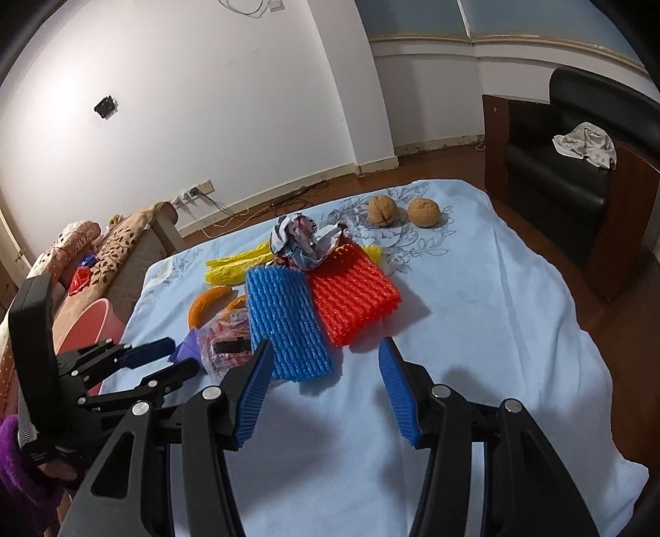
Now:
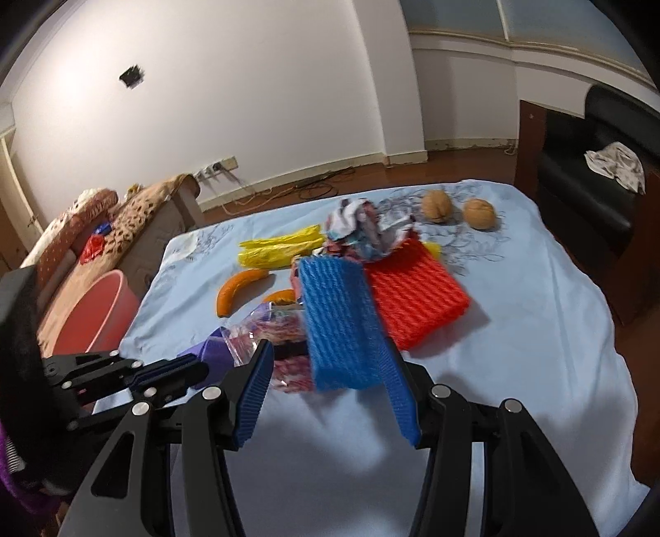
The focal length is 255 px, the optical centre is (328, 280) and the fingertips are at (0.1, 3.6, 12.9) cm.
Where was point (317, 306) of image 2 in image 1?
[258, 309]
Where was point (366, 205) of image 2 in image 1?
[299, 219]
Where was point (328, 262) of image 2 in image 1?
[271, 271]
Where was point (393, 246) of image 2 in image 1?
[327, 253]
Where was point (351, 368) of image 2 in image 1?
[289, 362]
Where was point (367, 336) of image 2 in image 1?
[304, 334]
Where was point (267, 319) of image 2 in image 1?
[224, 319]
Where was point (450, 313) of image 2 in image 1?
[381, 308]
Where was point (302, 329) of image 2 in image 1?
[250, 328]
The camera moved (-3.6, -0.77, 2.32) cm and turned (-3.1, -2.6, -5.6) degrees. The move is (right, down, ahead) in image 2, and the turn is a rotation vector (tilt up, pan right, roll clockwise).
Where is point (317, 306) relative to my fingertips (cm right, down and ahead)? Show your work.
Match in image 1: (258, 309)
Lens distortion: small
Without the rotation = (258, 309) rotated by (3.1, 2.6, 5.6) degrees = (269, 289)
Parallax in x = 269 - 317 = -48 px
Pixels from centre = 269 - 328 = -59 px
Depth = (focal length × move right - pixels from centre × move ahead) / parallax = (255 × (-3.6) - (-59) × 2.32) / (-48) = (-918 - (-136.88)) / (-48) = -781.12 / (-48) = 16.3 cm
Right of the camera = (x - centre x) × depth / focal length = (317 - 328) × 16.3 / 255 = -0.7 cm
Down from the camera = (y - centre y) × depth / focal length = (306 - 280) × 16.3 / 255 = 1.7 cm
From the fingertips = (right, down, depth) - fingertips = (-0.7, 1.7, 16.3) - (0.1, 3.6, 12.9) = (-0.8, -1.9, 3.4) cm
Would the fingertips close on that exact spot? no
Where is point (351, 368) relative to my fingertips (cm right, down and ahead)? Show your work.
Match in image 1: (289, 362)
Lens distortion: small
Without the rotation = (289, 362) rotated by (3.1, 2.6, 5.6) degrees = (294, 343)
Parallax in x = 294 - 351 = -57 px
Pixels from centre = 294 - 328 = -34 px
Depth = (focal length × move right - pixels from centre × move ahead) / parallax = (255 × (-3.6) - (-34) × 2.32) / (-57) = (-918 - (-78.88)) / (-57) = -839.12 / (-57) = 14.7 cm
Right of the camera ≈ 1.4 cm
Down from the camera ≈ 5.3 cm
From the fingertips = (right, down, depth) - fingertips = (1.4, 5.3, 14.7) - (0.1, 3.6, 12.9) = (1.3, 1.7, 1.8) cm
Would the fingertips close on that exact spot? no
